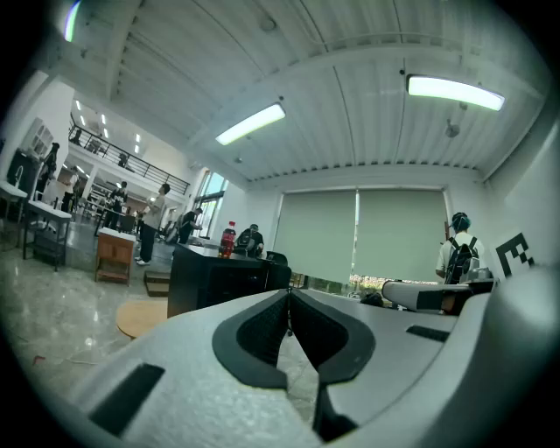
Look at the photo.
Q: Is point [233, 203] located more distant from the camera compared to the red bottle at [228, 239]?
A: Yep.
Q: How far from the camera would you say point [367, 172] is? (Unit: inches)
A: Relative to the camera, point [367, 172] sits at a depth of 84.4 in.
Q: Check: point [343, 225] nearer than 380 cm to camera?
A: Yep.
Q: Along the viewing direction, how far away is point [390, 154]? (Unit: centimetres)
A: The distance from the camera to point [390, 154] is 169.8 cm.
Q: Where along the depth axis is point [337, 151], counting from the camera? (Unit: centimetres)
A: From the viewpoint of this photo, point [337, 151] is 202.9 cm away.
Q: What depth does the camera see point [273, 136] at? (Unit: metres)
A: The range from the camera to point [273, 136] is 1.943 m.
